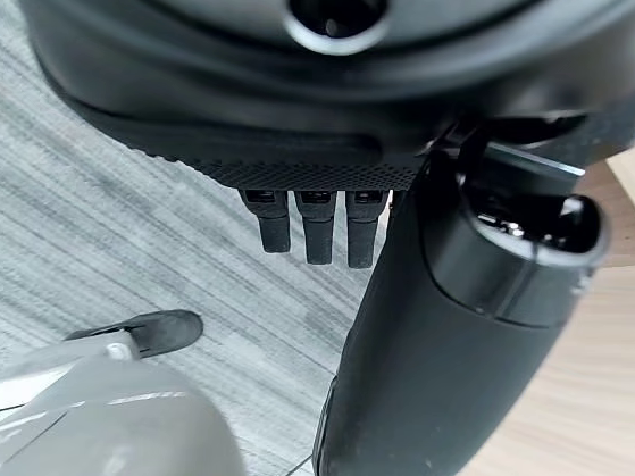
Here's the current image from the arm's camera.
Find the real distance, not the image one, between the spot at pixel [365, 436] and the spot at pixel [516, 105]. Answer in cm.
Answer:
~7.5 centimetres
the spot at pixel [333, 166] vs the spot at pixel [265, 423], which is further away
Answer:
The spot at pixel [265, 423]
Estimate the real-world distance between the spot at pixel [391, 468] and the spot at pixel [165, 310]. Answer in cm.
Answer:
~57.0 centimetres
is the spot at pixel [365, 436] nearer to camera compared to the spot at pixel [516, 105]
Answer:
No
